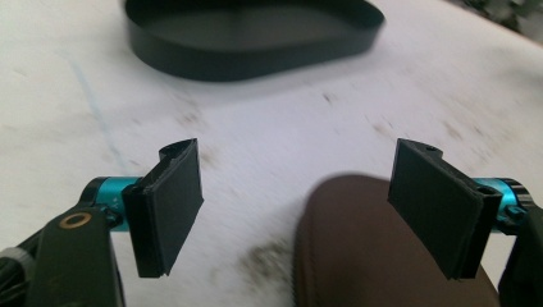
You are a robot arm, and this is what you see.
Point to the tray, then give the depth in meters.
<249, 35>, 0.298 m
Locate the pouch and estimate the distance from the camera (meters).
<378, 255>, 0.132 m
